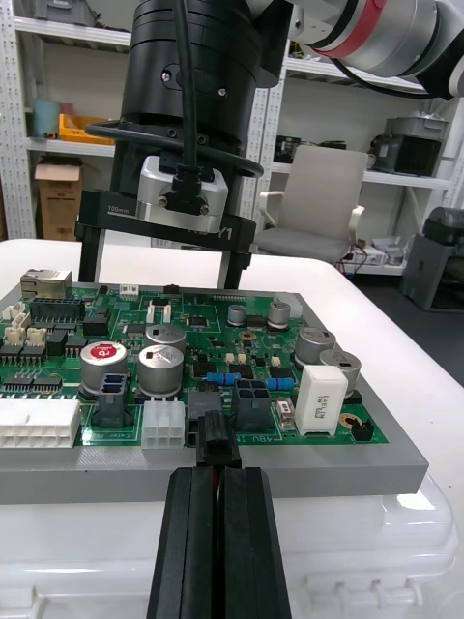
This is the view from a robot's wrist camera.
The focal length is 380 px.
The camera's distance to pixel (34, 564) comes out to 13.2cm.
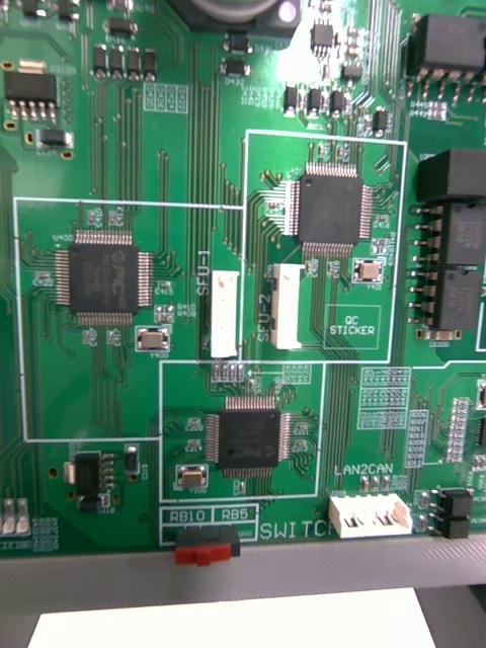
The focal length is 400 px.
The camera's distance to pixel (370, 237) comes out to 6.3cm.
